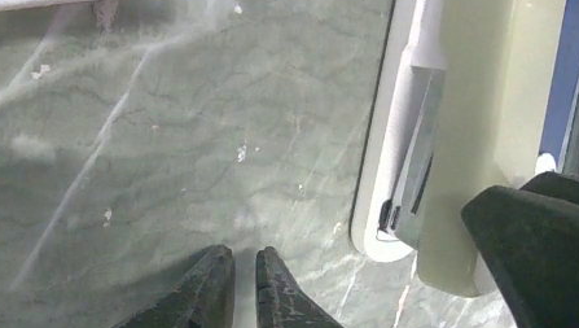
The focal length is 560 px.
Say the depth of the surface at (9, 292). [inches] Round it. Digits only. 5
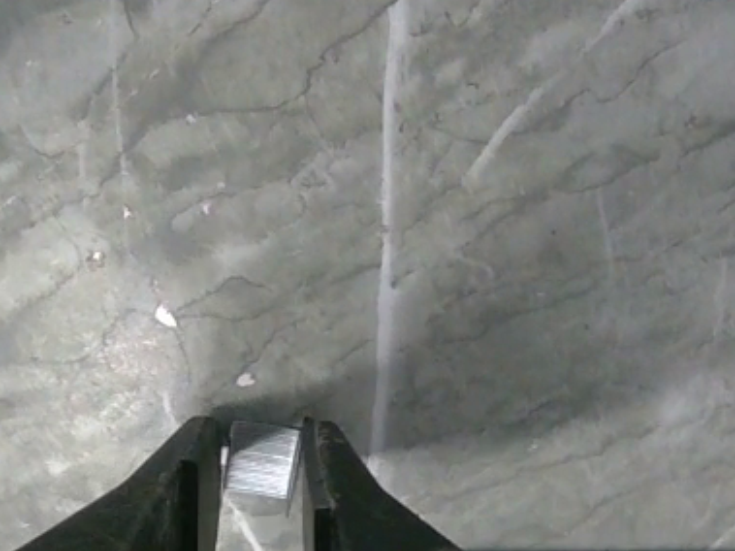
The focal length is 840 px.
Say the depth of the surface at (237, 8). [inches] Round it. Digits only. 5
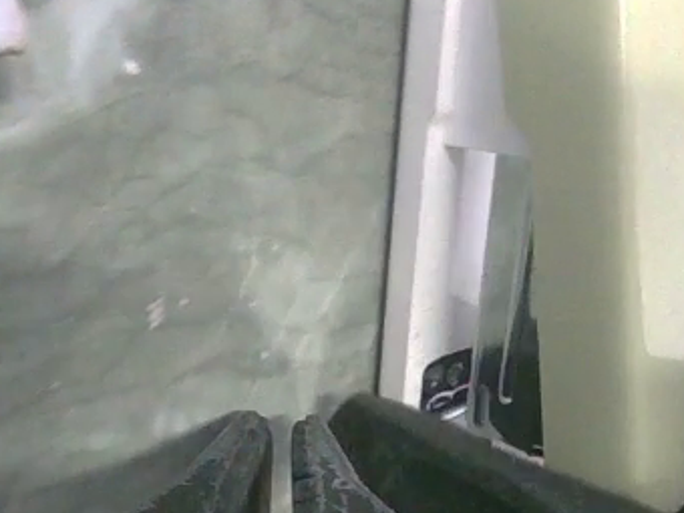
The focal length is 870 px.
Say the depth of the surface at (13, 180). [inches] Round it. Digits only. 4
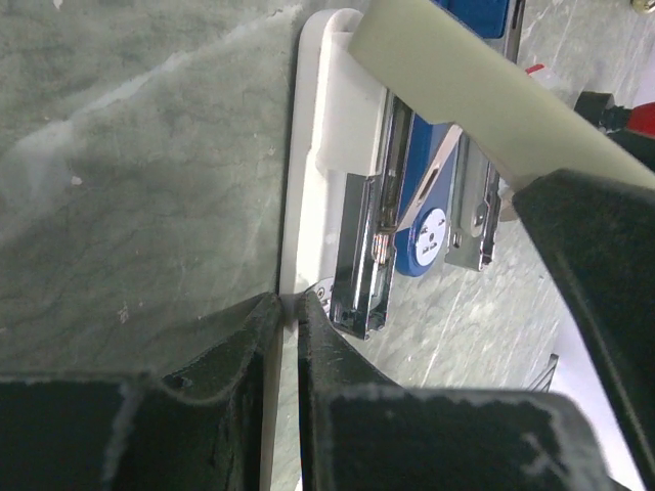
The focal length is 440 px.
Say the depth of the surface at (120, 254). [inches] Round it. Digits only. 4
